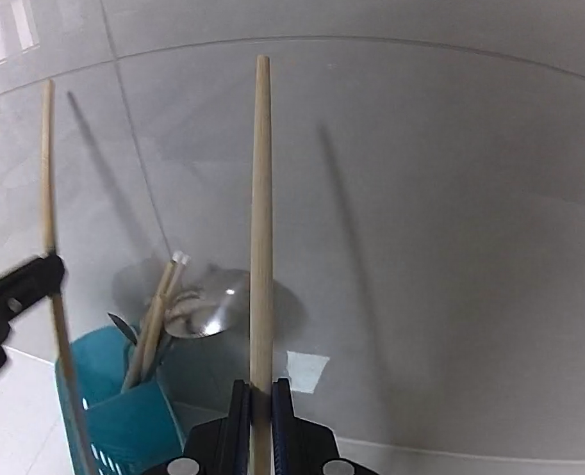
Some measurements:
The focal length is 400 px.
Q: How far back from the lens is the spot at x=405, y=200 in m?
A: 0.179 m.
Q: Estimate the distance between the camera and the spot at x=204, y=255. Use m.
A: 0.234 m.
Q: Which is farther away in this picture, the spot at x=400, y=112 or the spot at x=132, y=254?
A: The spot at x=132, y=254.
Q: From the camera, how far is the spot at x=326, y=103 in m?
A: 0.161 m.
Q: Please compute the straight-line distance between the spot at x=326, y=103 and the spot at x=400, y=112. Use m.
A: 0.031 m.
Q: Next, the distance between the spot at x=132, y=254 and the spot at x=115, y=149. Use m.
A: 0.079 m.
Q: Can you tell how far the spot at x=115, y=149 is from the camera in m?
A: 0.201 m.
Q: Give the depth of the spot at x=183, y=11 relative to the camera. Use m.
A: 0.147 m.
